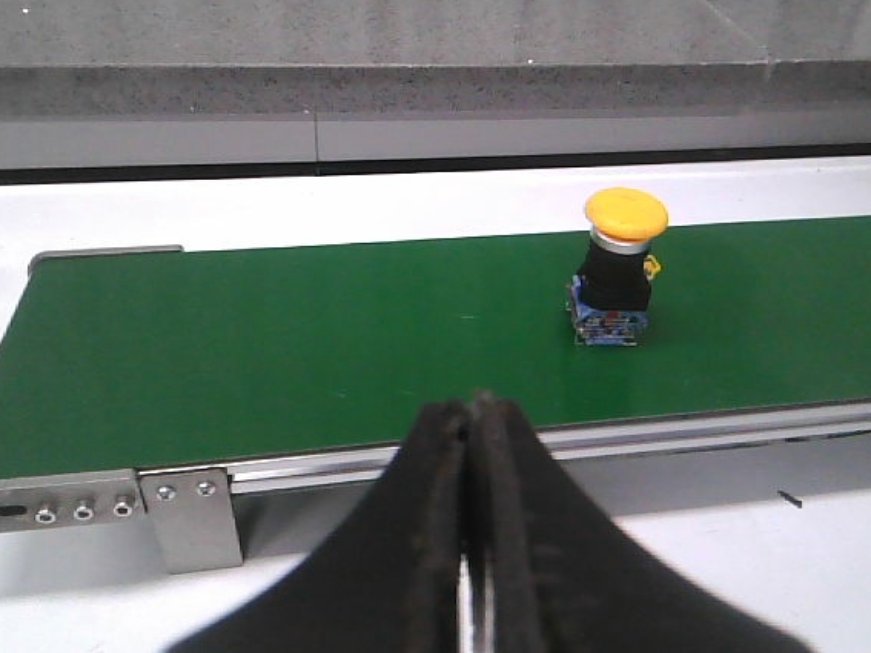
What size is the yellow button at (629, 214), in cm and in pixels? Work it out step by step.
Physical size ≈ 3.7 cm
Opposite edges: (586, 214), (667, 214)
Size in pixels = 667 - 586 = 81 px
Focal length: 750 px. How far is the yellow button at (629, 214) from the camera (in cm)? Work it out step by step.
Distance from the camera = focal length × physical size / size in pixels = 750 × 3.7 / 81 = 34.3 cm
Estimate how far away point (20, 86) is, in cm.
53.8
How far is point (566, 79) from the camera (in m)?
0.597
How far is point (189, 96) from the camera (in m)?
0.561
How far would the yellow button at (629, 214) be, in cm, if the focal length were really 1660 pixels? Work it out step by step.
Distance from the camera = focal length × physical size / size in pixels = 1660 × 3.7 / 81 = 75.8 cm
